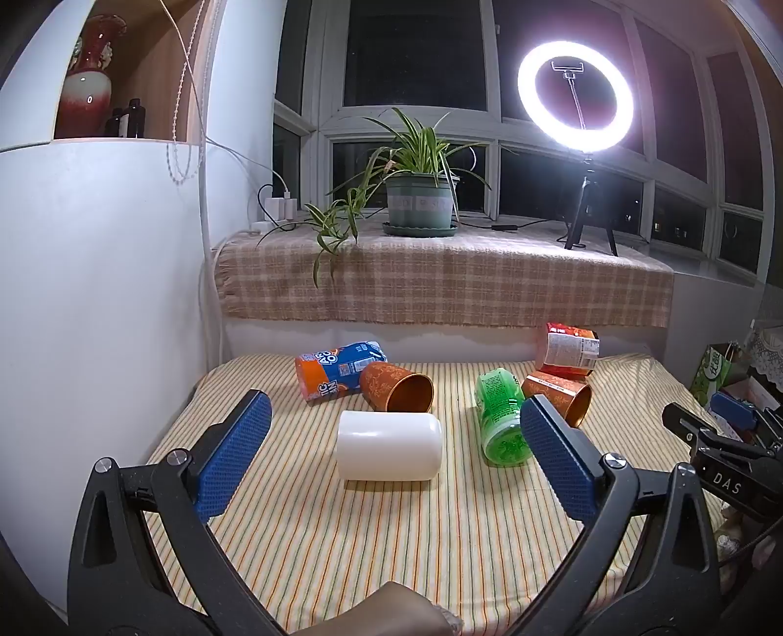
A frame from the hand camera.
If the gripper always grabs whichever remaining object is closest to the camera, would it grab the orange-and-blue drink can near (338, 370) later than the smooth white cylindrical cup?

Yes.

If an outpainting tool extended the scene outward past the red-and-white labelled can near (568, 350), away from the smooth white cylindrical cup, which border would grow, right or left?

Right.

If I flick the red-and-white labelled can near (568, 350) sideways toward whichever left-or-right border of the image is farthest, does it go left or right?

Left.

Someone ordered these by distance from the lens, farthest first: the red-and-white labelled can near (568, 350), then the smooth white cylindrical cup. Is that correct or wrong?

Correct.

